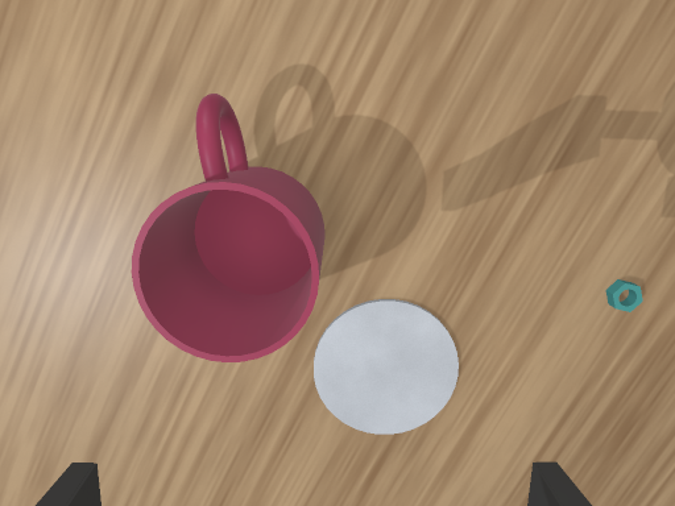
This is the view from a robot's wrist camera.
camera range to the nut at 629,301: 12 inches
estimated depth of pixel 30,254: 12 inches
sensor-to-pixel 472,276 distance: 12 inches
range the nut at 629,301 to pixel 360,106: 8 inches
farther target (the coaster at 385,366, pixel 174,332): the coaster at 385,366
